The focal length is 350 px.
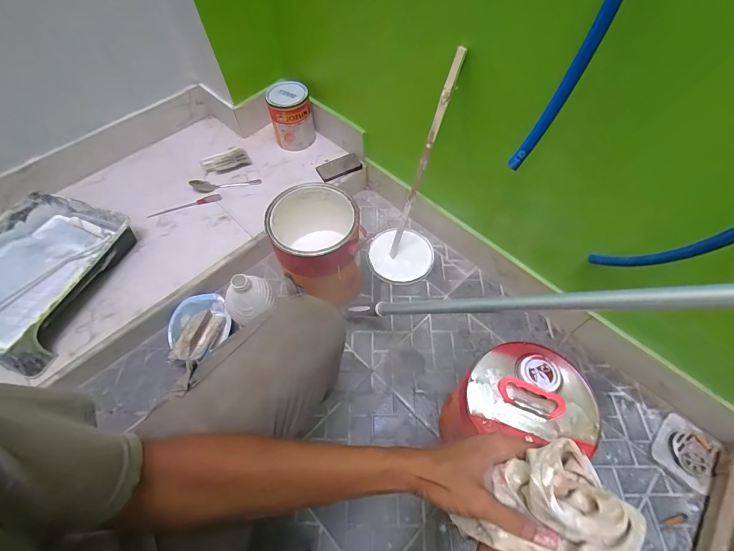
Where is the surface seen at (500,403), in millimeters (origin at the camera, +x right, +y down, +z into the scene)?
(185, 177, 490)

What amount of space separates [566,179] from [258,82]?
0.83 metres

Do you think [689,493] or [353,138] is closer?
[689,493]

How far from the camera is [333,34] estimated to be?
77.4 centimetres

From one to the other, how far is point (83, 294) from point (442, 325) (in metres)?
0.78

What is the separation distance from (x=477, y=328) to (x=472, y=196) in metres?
0.29

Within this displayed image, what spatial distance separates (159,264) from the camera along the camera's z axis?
2.597 feet

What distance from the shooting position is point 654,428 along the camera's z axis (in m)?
0.68

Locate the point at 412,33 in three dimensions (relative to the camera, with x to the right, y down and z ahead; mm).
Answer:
(93, -499, 730)

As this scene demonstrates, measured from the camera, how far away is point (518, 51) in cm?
55.8

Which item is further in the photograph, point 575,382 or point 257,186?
point 257,186

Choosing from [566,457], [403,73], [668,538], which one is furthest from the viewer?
[403,73]

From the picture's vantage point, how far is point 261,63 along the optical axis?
0.90 meters

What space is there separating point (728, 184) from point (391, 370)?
0.62 meters

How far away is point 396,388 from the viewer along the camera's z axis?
73.8cm

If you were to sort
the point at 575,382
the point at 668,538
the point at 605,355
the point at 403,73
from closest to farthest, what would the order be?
the point at 575,382 < the point at 668,538 < the point at 605,355 < the point at 403,73

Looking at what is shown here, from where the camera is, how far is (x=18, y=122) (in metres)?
0.82

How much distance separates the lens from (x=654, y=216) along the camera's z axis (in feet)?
1.88

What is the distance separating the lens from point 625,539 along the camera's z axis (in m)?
0.27

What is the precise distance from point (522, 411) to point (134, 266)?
2.690 feet

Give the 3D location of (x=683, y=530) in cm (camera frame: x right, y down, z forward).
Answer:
(53.0, 42.7, 59.1)

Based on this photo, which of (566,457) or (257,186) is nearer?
(566,457)

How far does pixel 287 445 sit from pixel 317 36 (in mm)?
821
